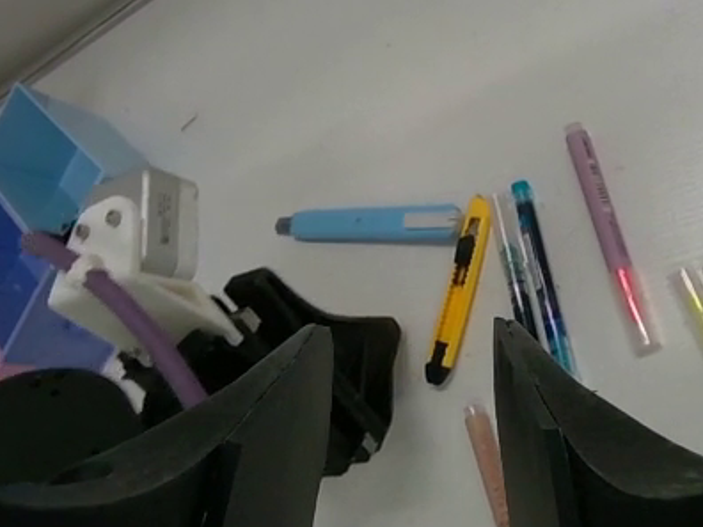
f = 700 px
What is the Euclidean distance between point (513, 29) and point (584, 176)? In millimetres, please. Straight-line distance, point (513, 29) to point (584, 176): 106 millimetres.
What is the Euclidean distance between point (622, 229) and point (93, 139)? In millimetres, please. Straight-line distance, point (622, 229) to point (93, 139): 388 millimetres.
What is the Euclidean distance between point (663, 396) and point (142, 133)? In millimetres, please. Straight-line distance, point (663, 396) to point (142, 133): 447 millimetres.
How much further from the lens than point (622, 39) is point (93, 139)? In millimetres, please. Relative to the camera, point (93, 139) is deeper than point (622, 39) by 190 millimetres.
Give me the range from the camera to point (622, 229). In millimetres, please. Relative to the camera, point (622, 229) sits at a depth of 327 millimetres.
